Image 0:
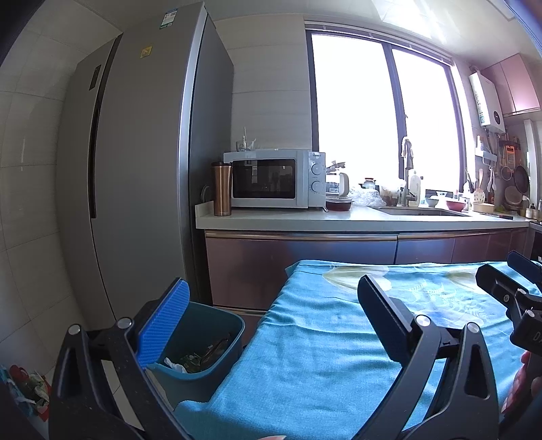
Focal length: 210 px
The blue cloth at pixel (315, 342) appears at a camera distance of 0.243 m.
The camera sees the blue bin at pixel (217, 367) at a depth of 0.245 m.
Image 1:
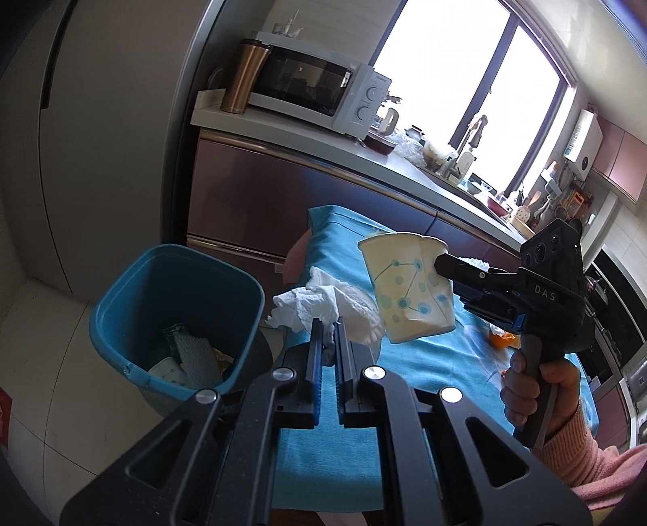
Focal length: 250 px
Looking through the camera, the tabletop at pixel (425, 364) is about 0.260 m away.
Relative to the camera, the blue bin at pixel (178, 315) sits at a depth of 0.368 m.
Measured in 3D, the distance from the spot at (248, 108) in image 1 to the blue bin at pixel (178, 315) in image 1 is 0.607 m.
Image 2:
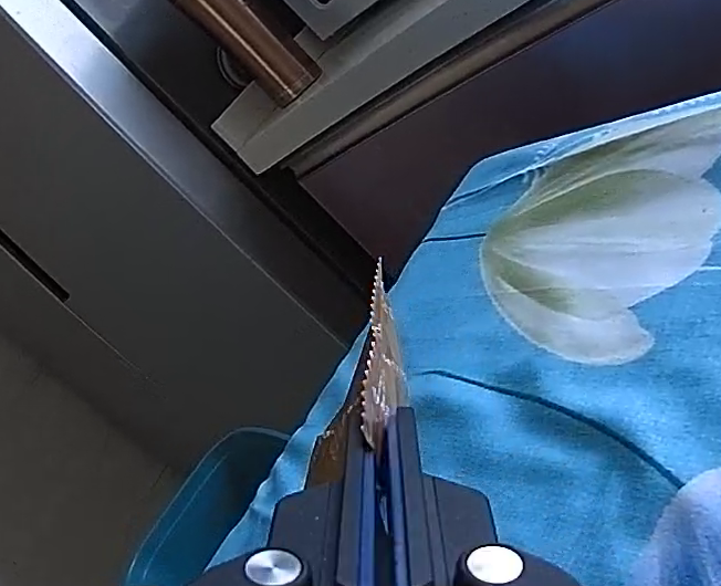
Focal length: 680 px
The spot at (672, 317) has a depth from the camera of 0.241 m.
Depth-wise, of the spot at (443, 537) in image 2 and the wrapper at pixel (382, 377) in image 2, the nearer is the spot at (443, 537) in image 2.
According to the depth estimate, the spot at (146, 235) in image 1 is 0.541 m from the camera.
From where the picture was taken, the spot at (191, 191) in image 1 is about 0.586 m away.
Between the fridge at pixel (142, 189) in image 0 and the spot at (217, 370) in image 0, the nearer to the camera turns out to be the spot at (217, 370) in image 0.
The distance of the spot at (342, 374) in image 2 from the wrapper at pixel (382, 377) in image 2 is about 0.273 m.
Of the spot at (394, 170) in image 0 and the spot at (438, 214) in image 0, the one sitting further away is the spot at (394, 170) in image 0.
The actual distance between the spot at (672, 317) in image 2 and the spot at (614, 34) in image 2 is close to 0.365 m.
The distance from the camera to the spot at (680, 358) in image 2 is 0.225 m.
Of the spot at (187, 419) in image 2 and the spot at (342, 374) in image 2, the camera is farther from the spot at (187, 419) in image 2.
